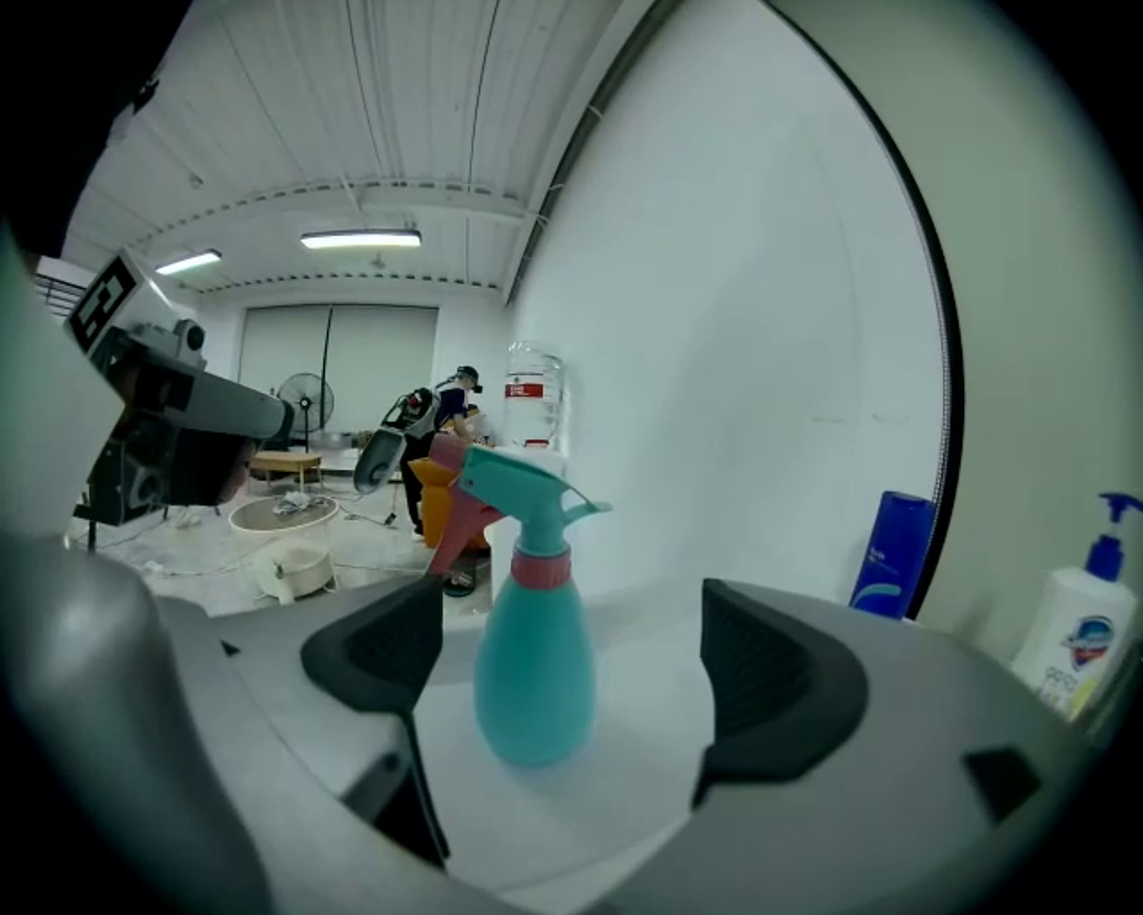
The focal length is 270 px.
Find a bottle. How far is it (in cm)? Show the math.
Position in the image: (533, 383)
Edges: (530, 447), (536, 344)
Apparent size = √((536 - 530)² + (447 - 344)²) = 103 px
True size ≈ 43.2 cm
Depth = focal length × true size / apparent size = 270 × 43.2 / 103 = 113.2 cm
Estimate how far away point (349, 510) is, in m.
2.137
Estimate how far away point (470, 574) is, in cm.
137.1
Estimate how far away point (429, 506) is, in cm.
142.6
